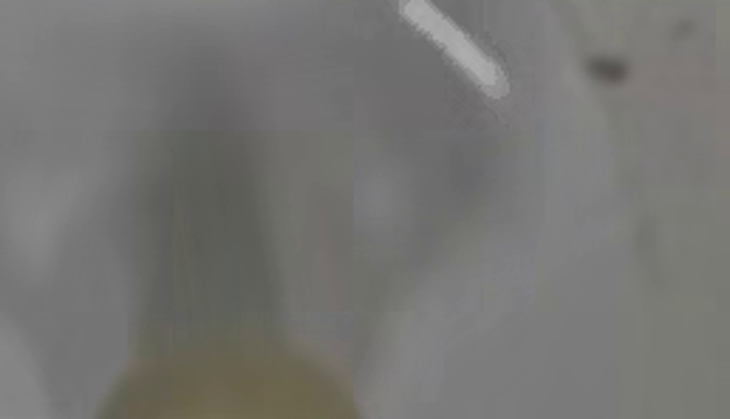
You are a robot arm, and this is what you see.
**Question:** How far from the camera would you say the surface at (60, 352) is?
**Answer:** 26.3 cm.

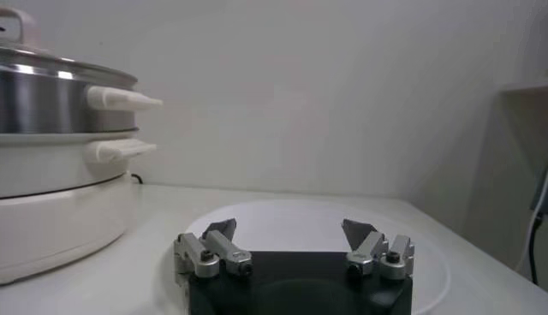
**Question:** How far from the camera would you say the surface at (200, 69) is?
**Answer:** 63.7 cm.

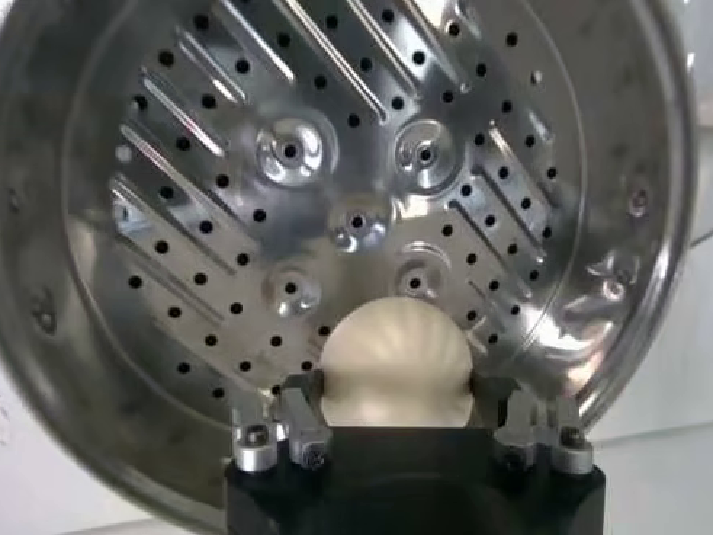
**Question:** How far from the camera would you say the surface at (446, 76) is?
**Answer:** 24.7 cm.

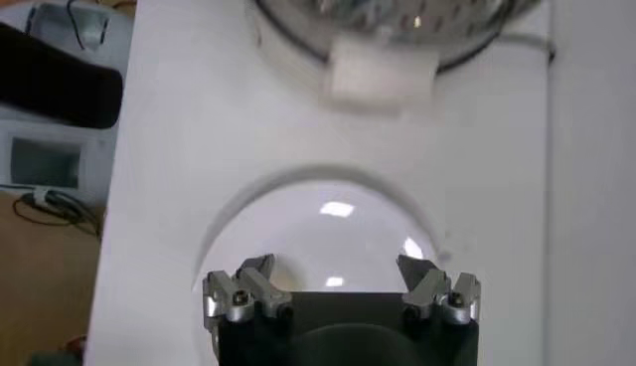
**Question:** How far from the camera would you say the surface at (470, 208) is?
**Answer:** 45.0 cm.

